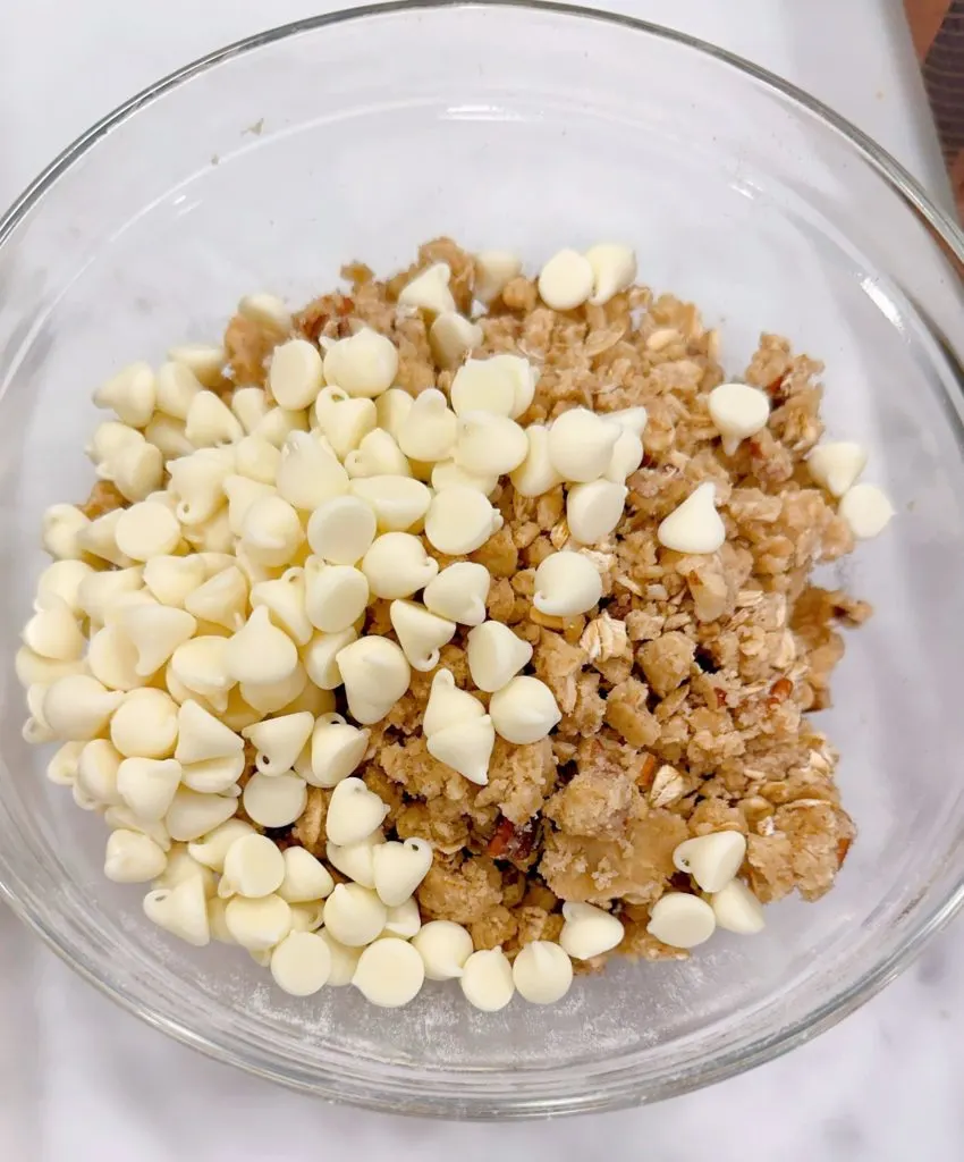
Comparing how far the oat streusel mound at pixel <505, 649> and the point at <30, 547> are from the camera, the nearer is the oat streusel mound at pixel <505, 649>.
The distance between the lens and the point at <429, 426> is 9.6 in.
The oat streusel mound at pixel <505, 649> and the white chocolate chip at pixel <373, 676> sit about 0.8 in from each other.
